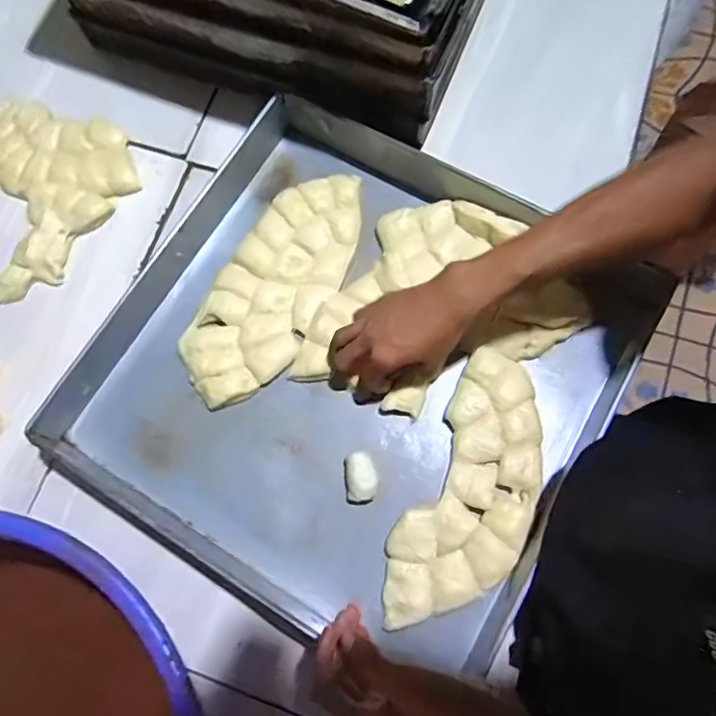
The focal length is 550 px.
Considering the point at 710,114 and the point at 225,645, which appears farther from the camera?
the point at 710,114

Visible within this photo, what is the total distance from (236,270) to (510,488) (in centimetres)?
35.9

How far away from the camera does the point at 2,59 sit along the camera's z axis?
2.340 ft

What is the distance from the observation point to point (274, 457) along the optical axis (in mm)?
556

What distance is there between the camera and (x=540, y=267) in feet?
1.455

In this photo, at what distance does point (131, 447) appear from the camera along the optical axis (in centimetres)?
56.8

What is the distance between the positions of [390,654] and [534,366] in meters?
0.312

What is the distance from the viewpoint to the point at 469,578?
1.641ft

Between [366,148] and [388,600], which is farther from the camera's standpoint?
[366,148]

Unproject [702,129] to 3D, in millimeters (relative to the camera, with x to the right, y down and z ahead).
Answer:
(713, -474, 1137)

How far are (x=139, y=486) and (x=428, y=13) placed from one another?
514 mm

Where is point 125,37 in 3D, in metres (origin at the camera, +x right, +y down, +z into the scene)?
(-0.275, -0.379, 0.648)

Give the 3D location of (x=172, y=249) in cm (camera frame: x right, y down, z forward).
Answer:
(-19.7, -11.5, 58.4)

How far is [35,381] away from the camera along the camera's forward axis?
1.964 ft

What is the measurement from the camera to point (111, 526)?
53.6 centimetres

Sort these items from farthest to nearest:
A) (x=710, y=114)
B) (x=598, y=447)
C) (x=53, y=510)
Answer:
(x=710, y=114) > (x=53, y=510) > (x=598, y=447)

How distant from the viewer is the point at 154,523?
537 millimetres

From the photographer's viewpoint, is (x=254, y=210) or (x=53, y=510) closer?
(x=53, y=510)

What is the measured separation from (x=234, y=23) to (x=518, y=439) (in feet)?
1.673

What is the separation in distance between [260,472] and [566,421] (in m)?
0.314

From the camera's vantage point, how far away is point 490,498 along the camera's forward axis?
0.518m

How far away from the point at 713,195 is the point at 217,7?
1.611 feet

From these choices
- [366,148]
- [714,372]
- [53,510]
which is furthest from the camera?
[714,372]
